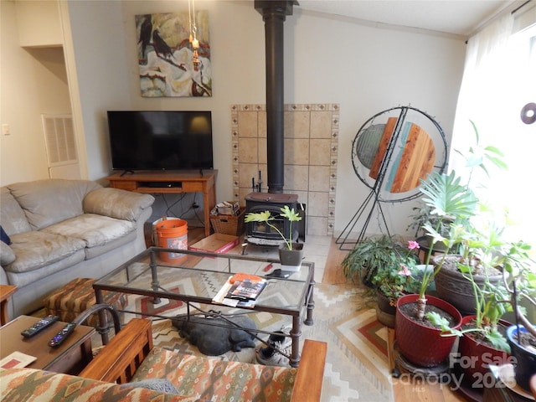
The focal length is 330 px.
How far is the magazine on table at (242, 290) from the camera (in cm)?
172.1
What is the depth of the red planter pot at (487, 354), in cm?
161.9
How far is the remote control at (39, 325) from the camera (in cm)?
143.8
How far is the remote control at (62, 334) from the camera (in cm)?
135.7
